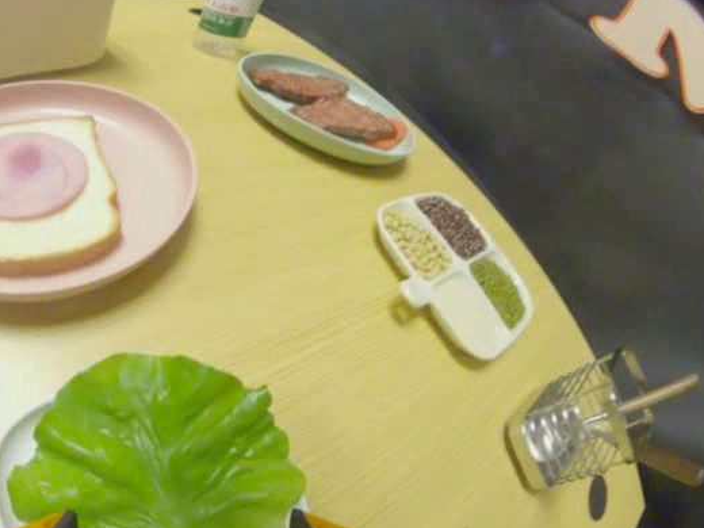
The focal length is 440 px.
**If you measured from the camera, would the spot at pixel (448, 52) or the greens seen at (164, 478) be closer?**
the greens seen at (164, 478)

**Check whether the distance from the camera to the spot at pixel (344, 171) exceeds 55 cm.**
nope

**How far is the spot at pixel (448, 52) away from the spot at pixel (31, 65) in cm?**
55.5 cm

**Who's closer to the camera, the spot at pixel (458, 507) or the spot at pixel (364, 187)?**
the spot at pixel (458, 507)

